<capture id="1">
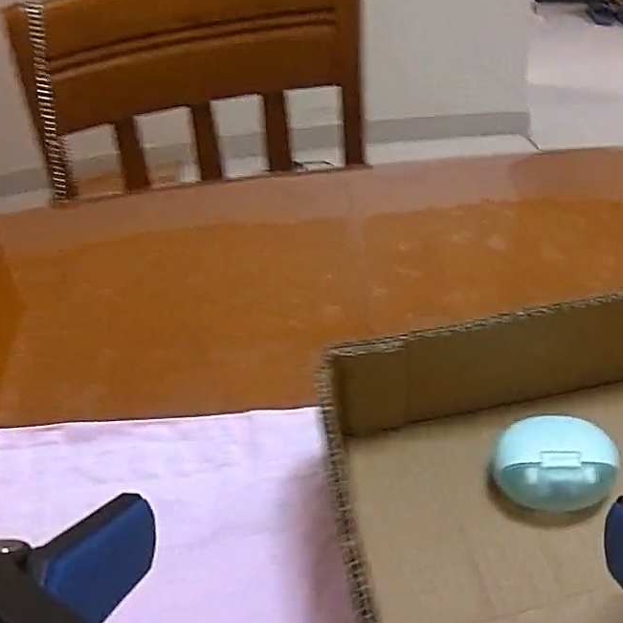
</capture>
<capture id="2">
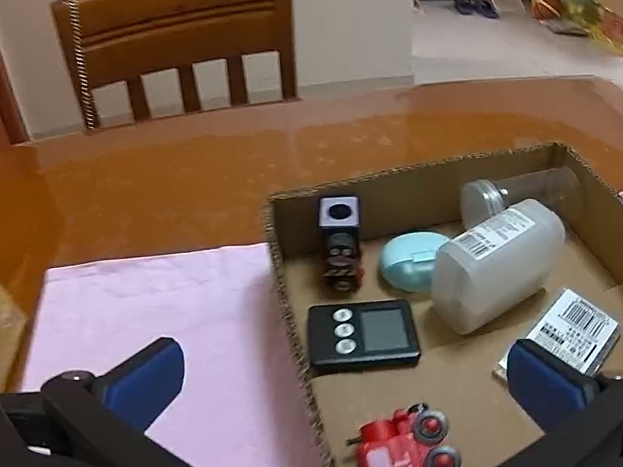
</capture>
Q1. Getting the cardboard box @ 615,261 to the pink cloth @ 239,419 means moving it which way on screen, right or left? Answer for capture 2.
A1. Left

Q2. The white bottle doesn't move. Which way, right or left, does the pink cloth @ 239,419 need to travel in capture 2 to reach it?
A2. Right

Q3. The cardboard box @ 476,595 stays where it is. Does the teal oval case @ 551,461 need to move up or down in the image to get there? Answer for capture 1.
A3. Down

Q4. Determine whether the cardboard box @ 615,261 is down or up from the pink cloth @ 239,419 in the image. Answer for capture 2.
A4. Up

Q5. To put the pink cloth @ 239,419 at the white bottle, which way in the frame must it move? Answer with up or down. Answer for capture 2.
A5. Up

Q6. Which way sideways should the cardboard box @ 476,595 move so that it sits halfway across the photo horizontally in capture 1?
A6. Left

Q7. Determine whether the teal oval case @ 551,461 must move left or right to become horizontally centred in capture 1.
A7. Left

